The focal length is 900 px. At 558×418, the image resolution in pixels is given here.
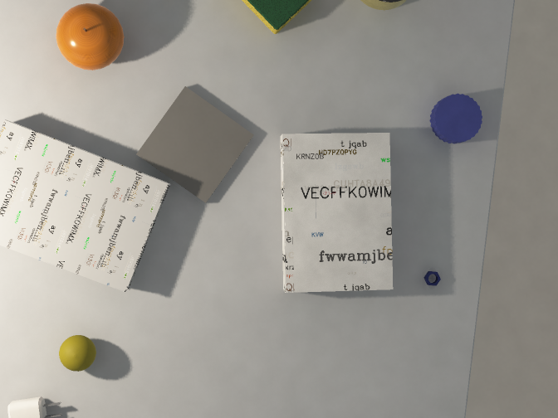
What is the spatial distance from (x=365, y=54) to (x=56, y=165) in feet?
1.225

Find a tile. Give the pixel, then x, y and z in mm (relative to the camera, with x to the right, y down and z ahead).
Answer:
(195, 144), at (-94, -73, 1024)

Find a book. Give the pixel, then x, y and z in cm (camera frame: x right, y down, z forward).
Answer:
(65, 206), at (-23.3, -0.2, 99.0)

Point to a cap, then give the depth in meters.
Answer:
(456,119), 1.031 meters

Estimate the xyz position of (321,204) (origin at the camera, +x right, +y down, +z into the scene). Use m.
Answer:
(0.048, -0.005, 1.010)

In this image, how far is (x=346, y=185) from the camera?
1012 mm

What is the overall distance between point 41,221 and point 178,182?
0.155 metres

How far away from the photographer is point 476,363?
1.680 m

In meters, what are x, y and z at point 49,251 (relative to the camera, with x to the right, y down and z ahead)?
(-0.250, 0.047, 0.989)

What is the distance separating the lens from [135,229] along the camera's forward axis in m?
0.995

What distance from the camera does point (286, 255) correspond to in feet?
3.304

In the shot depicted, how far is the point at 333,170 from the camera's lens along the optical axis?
1011mm

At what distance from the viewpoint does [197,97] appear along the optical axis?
1025mm

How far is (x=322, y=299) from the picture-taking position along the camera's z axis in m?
1.044

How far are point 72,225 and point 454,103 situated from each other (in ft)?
1.480

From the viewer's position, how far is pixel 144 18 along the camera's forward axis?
1030 millimetres

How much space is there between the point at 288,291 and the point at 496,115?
1.061 feet
